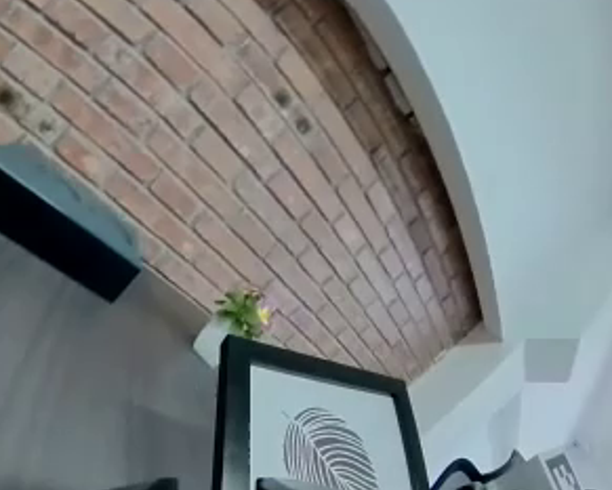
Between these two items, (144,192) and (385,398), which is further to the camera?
(144,192)

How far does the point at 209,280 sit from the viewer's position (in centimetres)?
69.3

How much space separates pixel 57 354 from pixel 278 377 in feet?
0.66

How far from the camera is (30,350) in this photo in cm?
18.2

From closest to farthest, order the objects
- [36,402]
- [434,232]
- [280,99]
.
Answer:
[36,402] → [280,99] → [434,232]

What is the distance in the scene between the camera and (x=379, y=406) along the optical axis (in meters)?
0.21

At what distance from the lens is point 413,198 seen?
2.919ft

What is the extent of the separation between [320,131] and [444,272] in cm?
62.4

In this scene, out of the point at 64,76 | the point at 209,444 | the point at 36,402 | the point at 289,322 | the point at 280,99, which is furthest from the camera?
the point at 289,322

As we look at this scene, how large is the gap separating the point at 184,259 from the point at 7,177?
418mm

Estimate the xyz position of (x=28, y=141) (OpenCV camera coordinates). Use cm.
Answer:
(-47.0, -22.0, 44.1)

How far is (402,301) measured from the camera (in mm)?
1014

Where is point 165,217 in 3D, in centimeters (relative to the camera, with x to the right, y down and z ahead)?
(-27.6, -6.5, 60.7)

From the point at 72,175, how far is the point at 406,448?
0.64 meters

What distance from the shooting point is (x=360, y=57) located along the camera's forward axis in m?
0.70

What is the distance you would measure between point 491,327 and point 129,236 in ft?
4.19

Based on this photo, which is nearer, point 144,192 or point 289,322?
point 144,192

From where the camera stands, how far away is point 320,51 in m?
0.66

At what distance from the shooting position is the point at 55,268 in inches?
12.16

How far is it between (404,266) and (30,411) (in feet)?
3.10

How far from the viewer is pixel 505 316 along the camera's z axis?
3.640 ft

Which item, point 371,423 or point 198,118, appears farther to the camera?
point 198,118

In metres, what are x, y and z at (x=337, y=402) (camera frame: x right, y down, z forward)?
(0.024, 0.097, 0.187)
